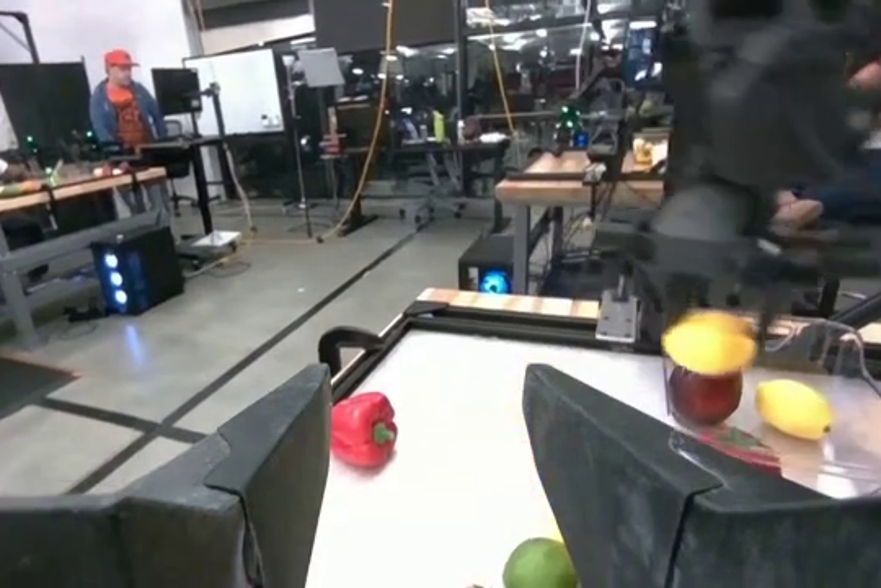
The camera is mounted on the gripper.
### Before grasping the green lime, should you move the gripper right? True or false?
True.

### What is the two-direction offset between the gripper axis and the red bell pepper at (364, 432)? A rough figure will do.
26 millimeters left, then 248 millimeters down.

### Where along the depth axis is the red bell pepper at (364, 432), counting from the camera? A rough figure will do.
Roughly 527 millimeters.

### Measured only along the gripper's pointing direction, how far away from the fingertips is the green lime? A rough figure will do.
Roughly 189 millimeters.

